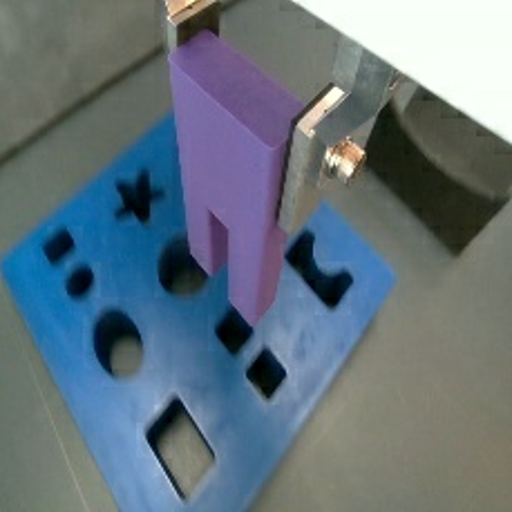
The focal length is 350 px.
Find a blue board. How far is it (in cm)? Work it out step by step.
Location: (101, 271)
Edges: (34, 231), (307, 413)
Size in pixels = √((307 − 34)² + (413 − 231)²) = 328 px
True size ≈ 24.0 cm
Depth = focal length × true size ÷ size in pixels = 350 × 24.0 ÷ 328 = 25.6 cm
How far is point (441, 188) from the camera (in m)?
0.318
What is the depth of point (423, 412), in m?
0.281
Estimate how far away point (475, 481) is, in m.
0.262
